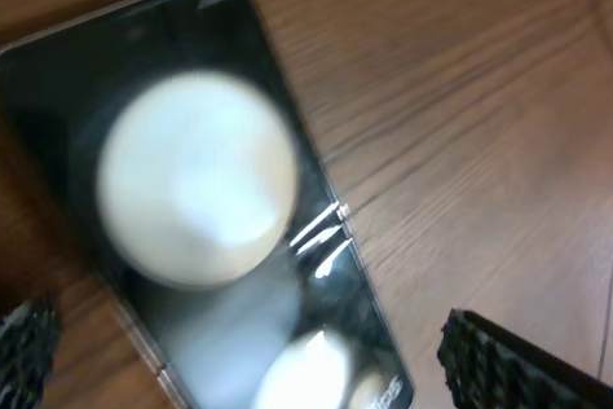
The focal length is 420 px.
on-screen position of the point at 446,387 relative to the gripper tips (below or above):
below
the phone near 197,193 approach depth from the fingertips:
2.8 cm
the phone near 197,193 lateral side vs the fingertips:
left
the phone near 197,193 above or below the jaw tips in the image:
above
